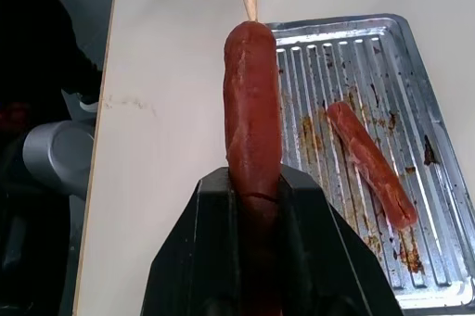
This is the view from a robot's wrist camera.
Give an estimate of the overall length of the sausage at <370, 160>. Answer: 3.5 inches
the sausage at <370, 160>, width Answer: 0.7 inches
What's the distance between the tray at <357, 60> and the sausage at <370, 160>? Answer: 3.5 inches
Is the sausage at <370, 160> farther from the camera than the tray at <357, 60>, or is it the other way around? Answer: the tray
